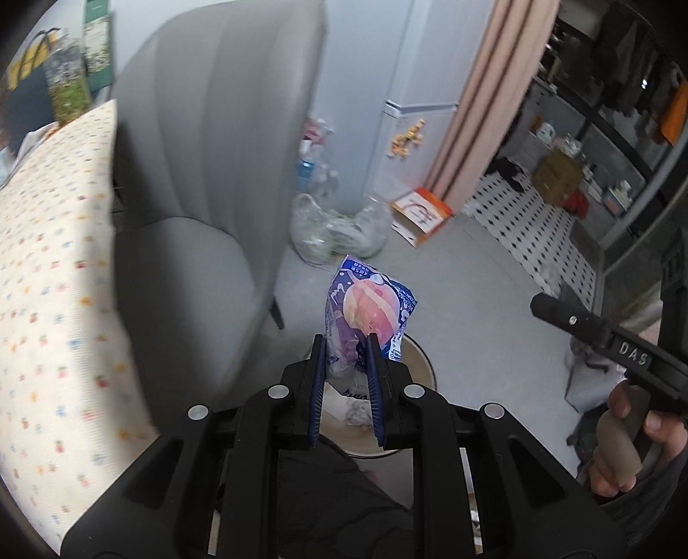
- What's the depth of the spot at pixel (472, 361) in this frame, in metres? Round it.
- ~0.90 m
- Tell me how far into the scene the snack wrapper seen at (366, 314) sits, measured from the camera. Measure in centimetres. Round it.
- ~13 cm
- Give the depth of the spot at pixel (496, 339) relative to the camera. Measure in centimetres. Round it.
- ~96 cm
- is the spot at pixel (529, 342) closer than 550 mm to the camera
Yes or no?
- No
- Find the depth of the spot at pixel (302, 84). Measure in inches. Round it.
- ~9 in
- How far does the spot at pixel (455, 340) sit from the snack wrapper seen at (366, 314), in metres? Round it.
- ~0.93 m
